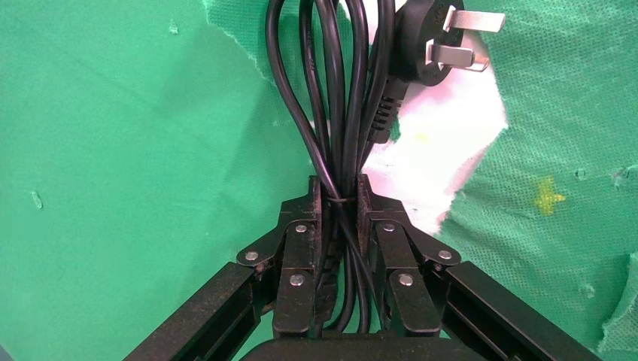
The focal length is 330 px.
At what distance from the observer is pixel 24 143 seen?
26.2 cm

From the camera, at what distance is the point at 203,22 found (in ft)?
0.635

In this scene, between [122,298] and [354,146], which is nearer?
[354,146]

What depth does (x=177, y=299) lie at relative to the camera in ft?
0.790

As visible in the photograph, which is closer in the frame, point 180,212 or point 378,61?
point 378,61

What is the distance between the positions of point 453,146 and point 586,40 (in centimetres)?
6.8

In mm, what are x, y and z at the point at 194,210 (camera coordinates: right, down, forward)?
(-85, 18, 221)

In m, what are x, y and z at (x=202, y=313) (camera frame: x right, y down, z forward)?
(-0.030, 0.034, 0.084)

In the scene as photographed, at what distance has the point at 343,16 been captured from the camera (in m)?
0.160

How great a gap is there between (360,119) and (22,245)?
1.068 ft

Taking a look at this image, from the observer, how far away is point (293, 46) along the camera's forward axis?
173 mm

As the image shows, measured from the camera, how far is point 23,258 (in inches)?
11.38

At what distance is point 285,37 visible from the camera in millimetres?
172

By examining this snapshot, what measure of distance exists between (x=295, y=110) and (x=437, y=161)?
75 millimetres

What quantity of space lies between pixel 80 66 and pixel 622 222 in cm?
33.2

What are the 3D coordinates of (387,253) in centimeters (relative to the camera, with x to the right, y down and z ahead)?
(2.2, 2.2, 10.6)

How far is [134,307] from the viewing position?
257 millimetres

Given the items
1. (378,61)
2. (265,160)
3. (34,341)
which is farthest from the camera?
(34,341)

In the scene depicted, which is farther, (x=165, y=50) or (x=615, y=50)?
(x=165, y=50)

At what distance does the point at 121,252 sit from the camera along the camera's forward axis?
0.819 ft

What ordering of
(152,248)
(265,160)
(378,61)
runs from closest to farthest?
(378,61) → (265,160) → (152,248)

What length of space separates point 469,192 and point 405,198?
31 mm

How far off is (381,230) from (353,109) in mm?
54
